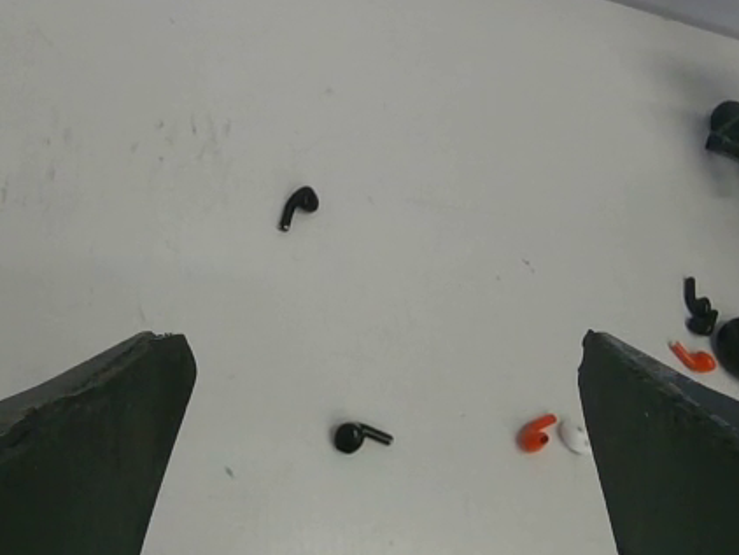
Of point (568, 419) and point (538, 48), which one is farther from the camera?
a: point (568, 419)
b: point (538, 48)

b

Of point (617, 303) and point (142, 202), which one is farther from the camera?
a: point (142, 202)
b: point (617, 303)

b

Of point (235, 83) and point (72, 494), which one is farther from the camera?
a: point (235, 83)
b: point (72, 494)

a

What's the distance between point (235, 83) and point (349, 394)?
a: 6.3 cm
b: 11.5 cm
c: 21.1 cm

c

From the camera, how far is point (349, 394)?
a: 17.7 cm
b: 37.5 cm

b

